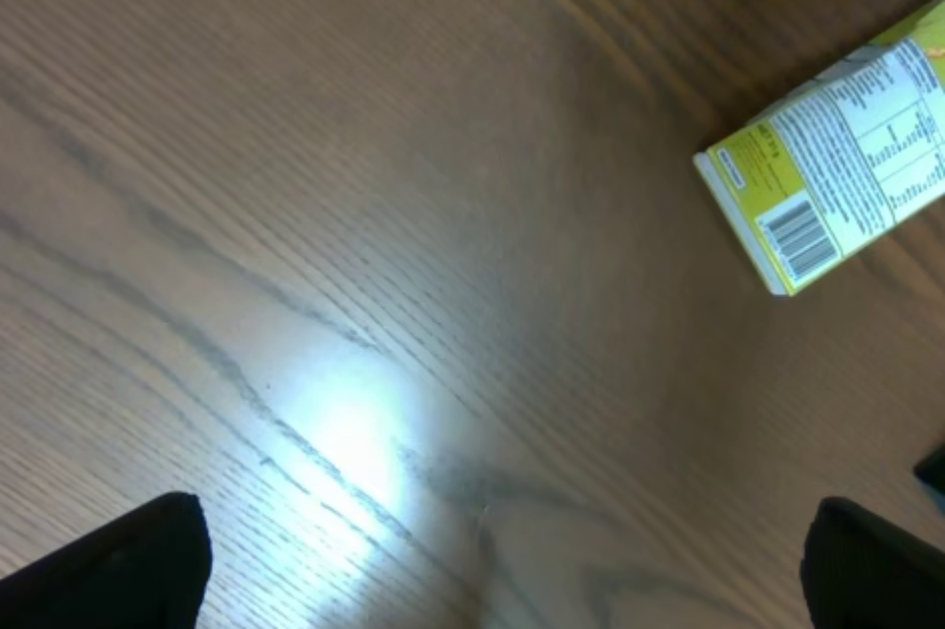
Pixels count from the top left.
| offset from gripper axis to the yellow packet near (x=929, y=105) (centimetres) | right: 19.2, then up: 2.4 |
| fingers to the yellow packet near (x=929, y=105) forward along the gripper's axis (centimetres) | 22.6 |
